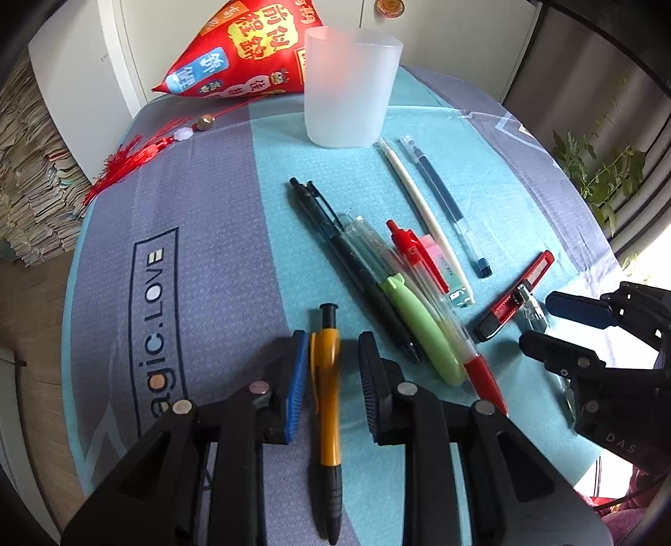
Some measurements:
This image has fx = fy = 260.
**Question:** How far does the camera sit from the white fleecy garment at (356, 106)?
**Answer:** I don't see the white fleecy garment anywhere in the frame.

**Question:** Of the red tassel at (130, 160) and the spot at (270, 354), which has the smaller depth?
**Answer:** I'd say the spot at (270, 354).

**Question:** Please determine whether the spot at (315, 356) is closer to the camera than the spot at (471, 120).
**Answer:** Yes.

